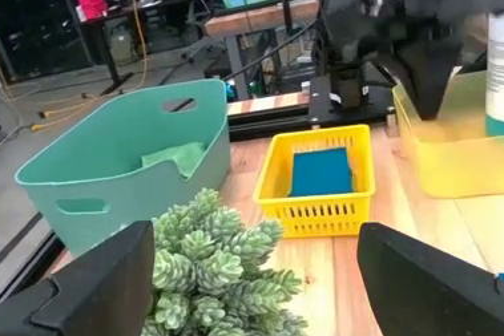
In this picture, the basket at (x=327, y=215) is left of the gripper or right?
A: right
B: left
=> A
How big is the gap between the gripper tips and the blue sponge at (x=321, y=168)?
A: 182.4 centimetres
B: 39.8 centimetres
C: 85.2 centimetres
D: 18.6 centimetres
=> B
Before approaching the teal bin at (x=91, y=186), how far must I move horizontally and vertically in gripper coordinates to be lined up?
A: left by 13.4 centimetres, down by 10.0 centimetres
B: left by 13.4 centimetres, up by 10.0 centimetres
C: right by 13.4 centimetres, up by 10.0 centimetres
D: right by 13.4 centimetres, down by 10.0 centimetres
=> A
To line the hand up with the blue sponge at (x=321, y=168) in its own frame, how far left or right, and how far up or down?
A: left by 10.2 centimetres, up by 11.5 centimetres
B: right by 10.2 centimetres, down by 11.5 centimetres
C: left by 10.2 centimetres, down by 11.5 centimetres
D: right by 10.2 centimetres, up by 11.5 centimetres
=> B
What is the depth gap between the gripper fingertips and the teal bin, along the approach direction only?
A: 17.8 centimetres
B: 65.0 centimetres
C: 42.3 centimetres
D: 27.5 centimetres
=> D
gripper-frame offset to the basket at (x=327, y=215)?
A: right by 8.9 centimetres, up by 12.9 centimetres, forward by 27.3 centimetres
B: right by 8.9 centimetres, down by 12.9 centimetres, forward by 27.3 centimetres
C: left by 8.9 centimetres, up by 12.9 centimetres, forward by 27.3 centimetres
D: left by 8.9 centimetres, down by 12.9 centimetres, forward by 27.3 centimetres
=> B
